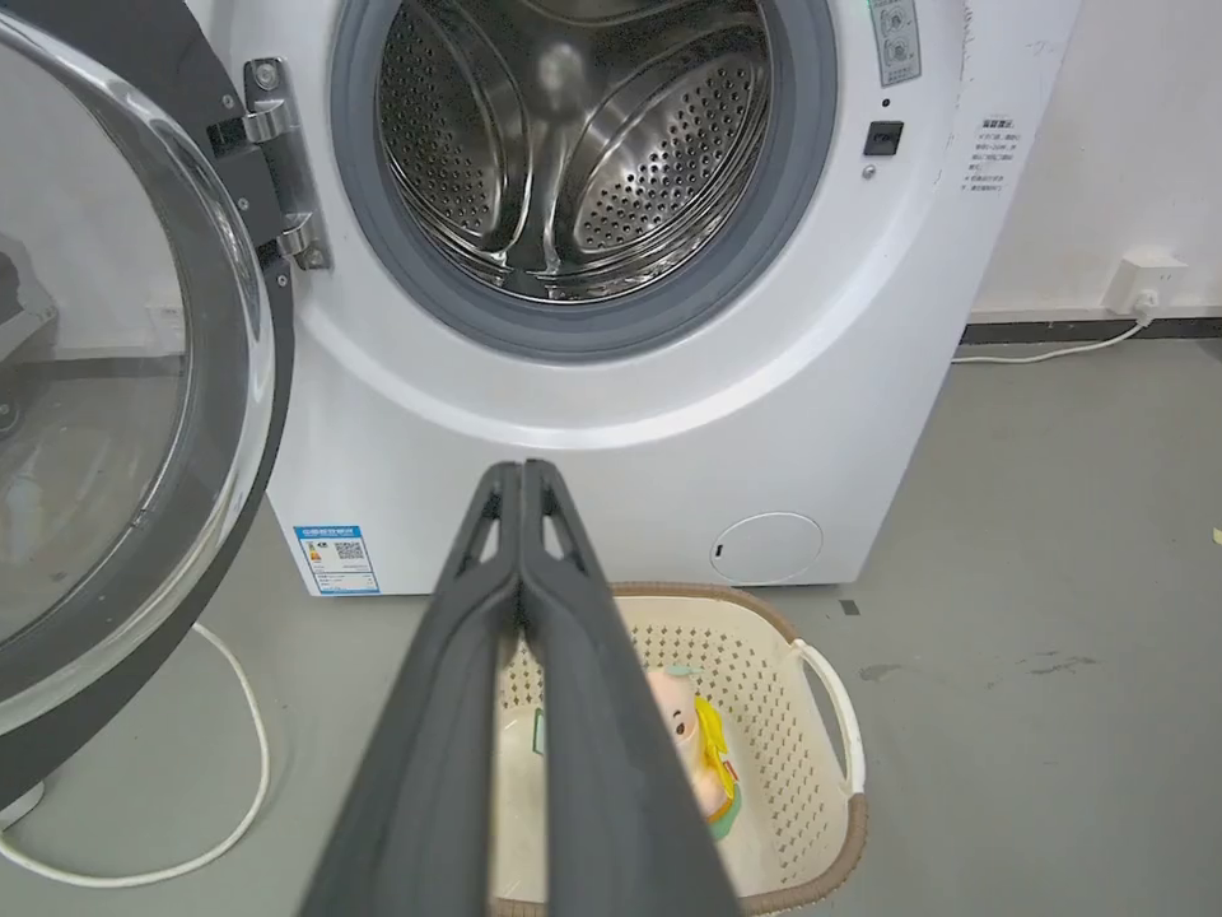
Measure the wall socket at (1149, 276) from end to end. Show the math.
Real size ≈ 11.6 cm
Opposite edges: (1131, 315), (1161, 251)
Apparent size = √((1161 - 1131)² + (315 - 251)²) = 71 px
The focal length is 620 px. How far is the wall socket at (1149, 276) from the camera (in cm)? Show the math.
Distance = focal length · real size / apparent size = 620 · 11.6 / 71 = 101.3 cm
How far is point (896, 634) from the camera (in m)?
0.662
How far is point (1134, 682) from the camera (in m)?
0.597
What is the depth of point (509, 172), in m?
0.782
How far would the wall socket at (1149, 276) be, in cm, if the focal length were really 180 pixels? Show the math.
Distance = focal length · real size / apparent size = 180 · 11.6 / 71 = 29.4 cm
